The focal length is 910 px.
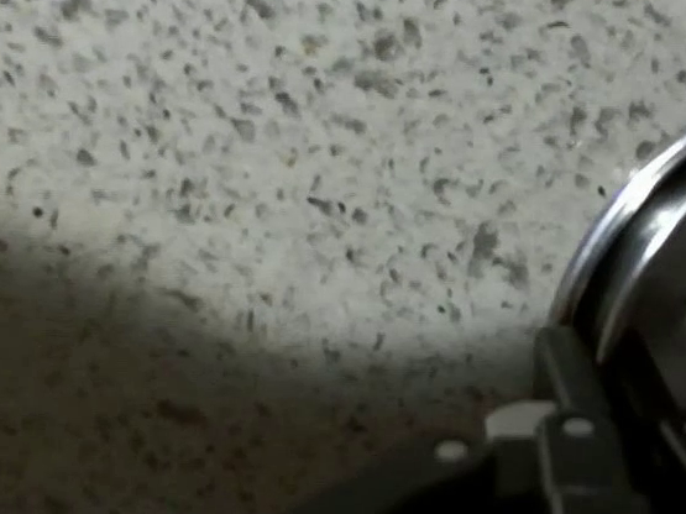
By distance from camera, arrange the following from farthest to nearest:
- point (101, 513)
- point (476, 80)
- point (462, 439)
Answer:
point (101, 513) > point (476, 80) > point (462, 439)

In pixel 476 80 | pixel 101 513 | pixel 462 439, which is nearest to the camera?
pixel 462 439

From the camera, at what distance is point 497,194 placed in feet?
0.629

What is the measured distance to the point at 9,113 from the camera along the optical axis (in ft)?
0.623

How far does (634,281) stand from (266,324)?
81 millimetres

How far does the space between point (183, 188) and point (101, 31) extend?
0.034 meters

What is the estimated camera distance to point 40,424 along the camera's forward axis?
0.205 metres

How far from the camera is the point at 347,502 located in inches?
4.28

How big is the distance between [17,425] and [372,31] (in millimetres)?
115

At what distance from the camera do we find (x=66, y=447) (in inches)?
8.14

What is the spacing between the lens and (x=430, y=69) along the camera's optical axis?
18.6cm

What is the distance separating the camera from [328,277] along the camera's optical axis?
0.197 m

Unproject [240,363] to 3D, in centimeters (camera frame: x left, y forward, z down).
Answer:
(2.2, 20.2, 2.4)

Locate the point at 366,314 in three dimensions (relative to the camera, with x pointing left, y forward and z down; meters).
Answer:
(-0.005, 0.199, 0.013)

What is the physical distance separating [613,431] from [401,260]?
0.080 meters

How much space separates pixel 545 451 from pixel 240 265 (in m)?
0.094

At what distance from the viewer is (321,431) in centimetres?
20.5

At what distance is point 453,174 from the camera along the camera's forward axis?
191mm

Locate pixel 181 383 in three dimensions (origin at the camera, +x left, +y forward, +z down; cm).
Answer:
(3.5, 20.3, 2.8)

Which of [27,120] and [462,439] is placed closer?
[462,439]

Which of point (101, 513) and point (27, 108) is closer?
point (27, 108)

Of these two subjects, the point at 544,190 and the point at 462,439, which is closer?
the point at 462,439

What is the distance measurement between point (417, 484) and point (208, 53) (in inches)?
4.26
